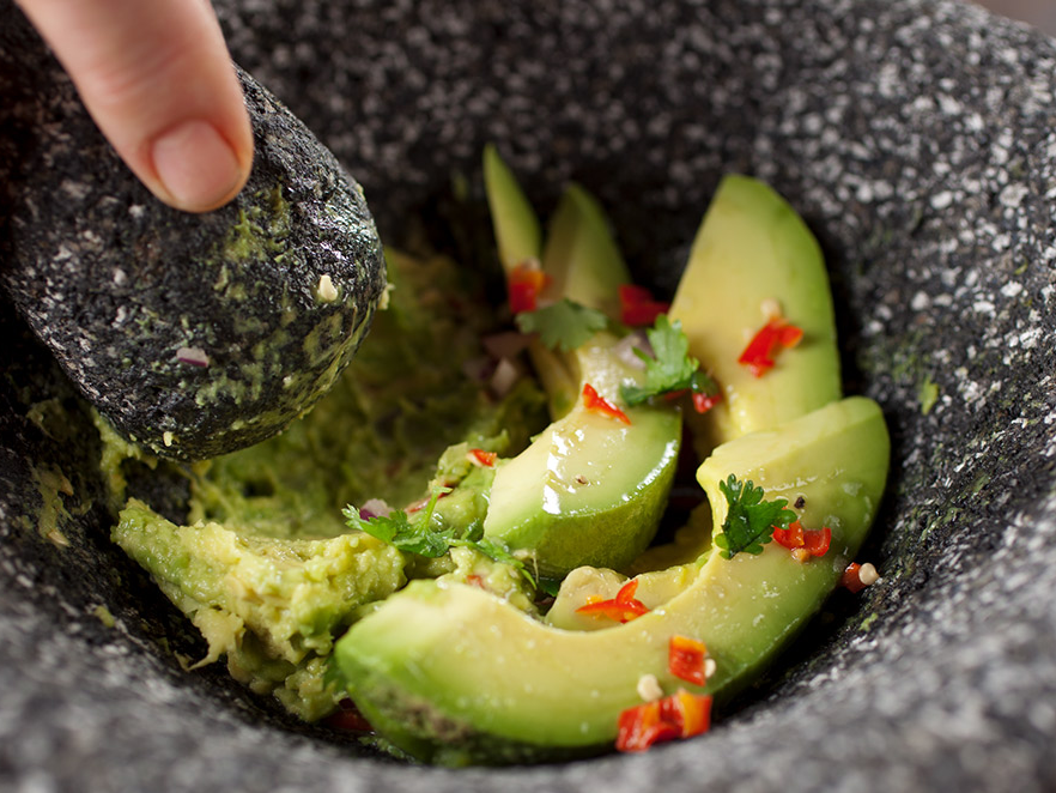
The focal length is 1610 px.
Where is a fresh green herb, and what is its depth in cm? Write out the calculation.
Pixel: (430, 537)
Endpoints: (345, 514), (532, 570)
Apparent size = sqrt((532 - 345)**2 + (570 - 514)**2) = 195 px
Physical size ~ 2.9 cm
Distance from the camera = focal length * physical size / apparent size = 1610 * 2.9 / 195 = 23.9 cm
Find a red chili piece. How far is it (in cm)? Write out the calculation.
Pixel: (663, 720)
Endpoints: (618, 736), (711, 706)
Apparent size = sqrt((711 - 618)**2 + (736 - 706)**2) = 98 px
Physical size ~ 1.3 cm
Distance from the camera = focal length * physical size / apparent size = 1610 * 1.3 / 98 = 21.4 cm
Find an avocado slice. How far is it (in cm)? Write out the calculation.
Pixel: (589, 679)
Endpoints: (380, 730), (884, 484)
Apparent size = sqrt((884 - 380)**2 + (730 - 484)**2) = 561 px
Physical size ~ 7.5 cm
Distance from the camera = focal length * physical size / apparent size = 1610 * 7.5 / 561 = 21.5 cm
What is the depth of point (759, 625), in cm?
22.9
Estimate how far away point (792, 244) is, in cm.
28.1
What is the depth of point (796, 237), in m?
0.282
